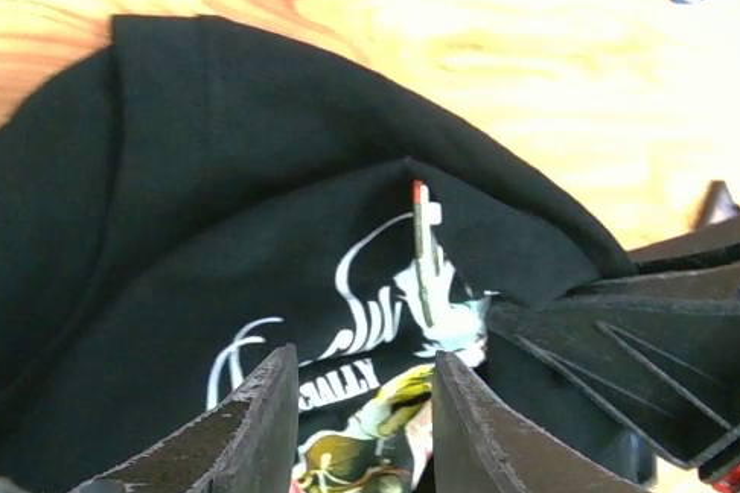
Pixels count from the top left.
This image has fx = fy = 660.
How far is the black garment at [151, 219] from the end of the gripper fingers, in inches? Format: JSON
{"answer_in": 3.6}
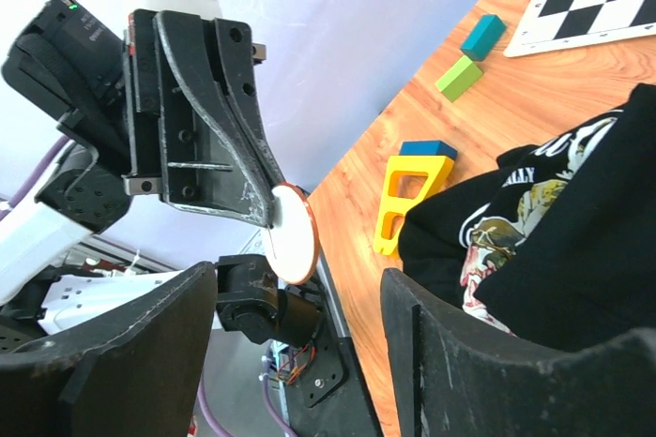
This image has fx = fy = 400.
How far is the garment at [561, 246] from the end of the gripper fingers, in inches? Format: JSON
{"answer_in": 6.7}
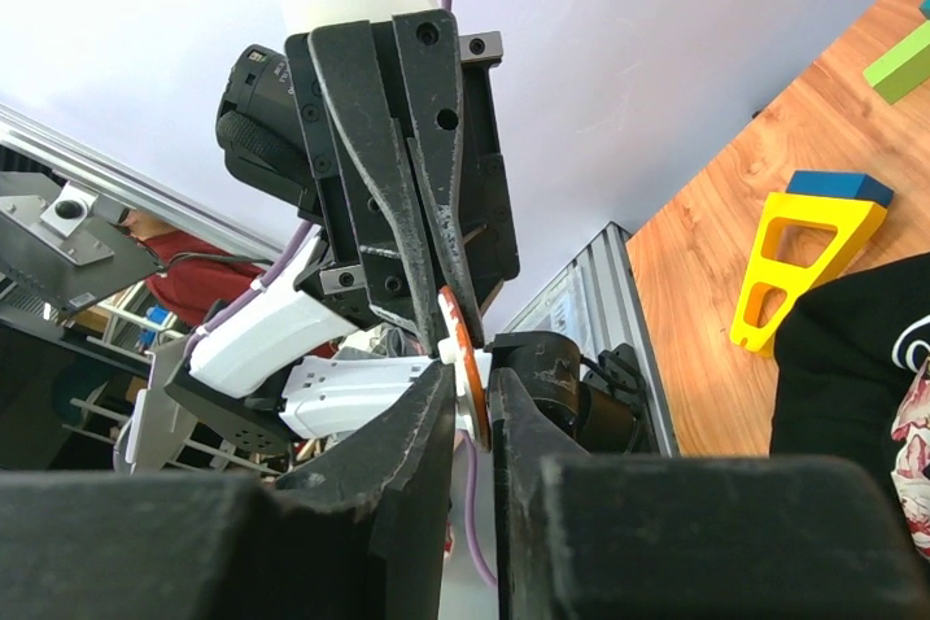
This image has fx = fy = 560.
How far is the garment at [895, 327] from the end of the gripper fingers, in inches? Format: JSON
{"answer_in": 9.9}
